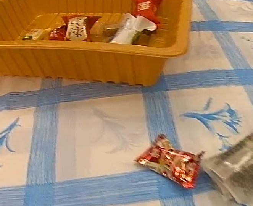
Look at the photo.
point (36, 152) or point (142, 6) in front = point (36, 152)
the red candy wrapper located at (169, 161) or point (131, 79) in front = red candy wrapper located at (169, 161)
point (129, 89) or point (195, 171) in front = point (195, 171)
